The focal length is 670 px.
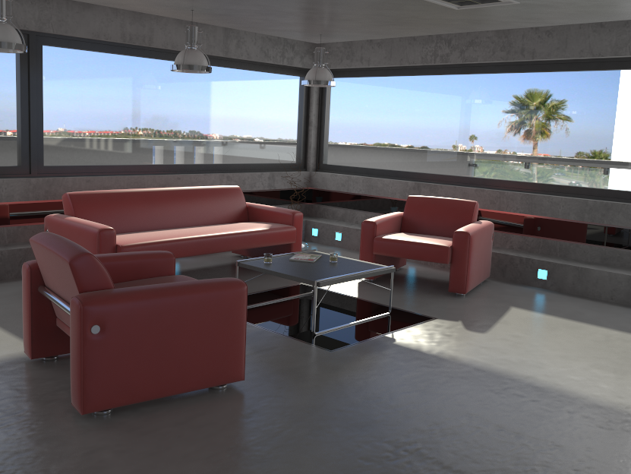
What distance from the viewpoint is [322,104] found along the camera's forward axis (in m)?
9.93

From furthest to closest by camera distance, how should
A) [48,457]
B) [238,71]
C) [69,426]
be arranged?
1. [238,71]
2. [69,426]
3. [48,457]

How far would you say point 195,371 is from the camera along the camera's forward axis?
3.91 metres

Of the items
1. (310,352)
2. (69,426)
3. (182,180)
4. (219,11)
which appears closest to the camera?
(69,426)

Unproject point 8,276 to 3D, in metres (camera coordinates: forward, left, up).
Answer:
(6.52, 3.02, -0.39)

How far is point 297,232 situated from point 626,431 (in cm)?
438

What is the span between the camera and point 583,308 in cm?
659

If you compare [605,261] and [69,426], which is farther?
[605,261]

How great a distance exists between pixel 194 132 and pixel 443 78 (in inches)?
128

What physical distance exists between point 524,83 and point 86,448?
6.48 meters

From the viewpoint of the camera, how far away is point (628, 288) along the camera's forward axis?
6.78m

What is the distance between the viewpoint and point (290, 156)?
389 inches

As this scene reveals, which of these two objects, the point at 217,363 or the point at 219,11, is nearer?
the point at 217,363

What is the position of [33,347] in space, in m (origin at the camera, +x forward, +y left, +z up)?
(4.30, 1.83, -0.71)

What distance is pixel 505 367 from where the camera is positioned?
4.78m

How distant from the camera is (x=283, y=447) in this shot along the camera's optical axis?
3410 mm

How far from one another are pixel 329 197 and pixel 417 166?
145 centimetres

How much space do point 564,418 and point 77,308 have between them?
111 inches

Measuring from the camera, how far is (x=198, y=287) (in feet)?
12.7

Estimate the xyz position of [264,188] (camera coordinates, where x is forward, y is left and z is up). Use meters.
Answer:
(9.37, 0.71, 0.67)

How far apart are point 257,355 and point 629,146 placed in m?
4.79

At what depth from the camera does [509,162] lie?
8108mm
